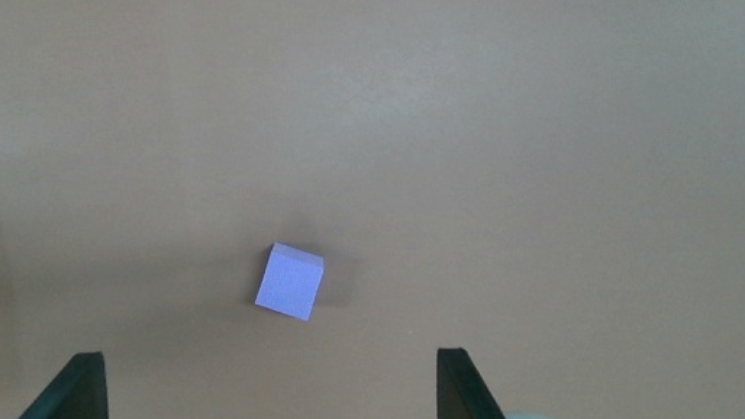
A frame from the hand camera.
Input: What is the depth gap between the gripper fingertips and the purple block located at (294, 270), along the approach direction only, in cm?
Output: 42.5 cm along the approach axis.
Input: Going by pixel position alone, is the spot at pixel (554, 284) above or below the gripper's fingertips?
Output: The spot at pixel (554, 284) appears above the gripper's fingertips in the frame.
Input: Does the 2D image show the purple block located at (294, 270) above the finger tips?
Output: Yes.
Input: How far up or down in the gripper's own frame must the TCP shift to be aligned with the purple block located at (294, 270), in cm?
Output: You'd move 11.2 cm down.
